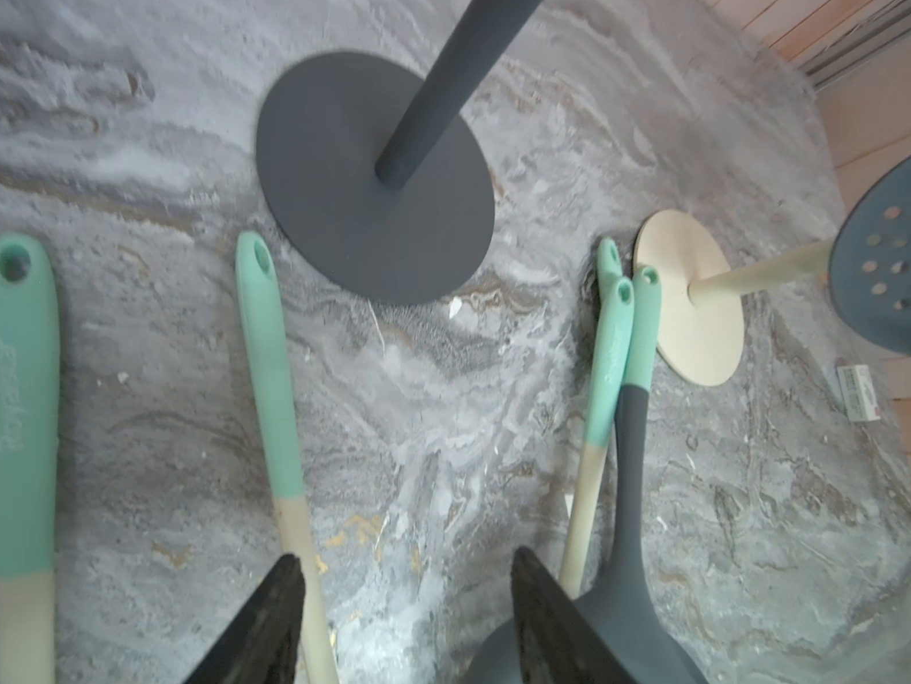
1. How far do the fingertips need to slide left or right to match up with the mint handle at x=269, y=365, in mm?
57 mm left
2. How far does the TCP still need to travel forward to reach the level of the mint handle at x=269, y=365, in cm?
approx. 7.7 cm
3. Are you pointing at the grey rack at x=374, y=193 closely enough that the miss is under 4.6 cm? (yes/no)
no
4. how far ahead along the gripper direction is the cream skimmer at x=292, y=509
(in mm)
approx. 50 mm
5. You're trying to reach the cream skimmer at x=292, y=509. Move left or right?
left
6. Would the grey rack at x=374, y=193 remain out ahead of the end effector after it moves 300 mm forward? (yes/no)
no
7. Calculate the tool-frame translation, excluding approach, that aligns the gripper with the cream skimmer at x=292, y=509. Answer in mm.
47 mm left, 37 mm down
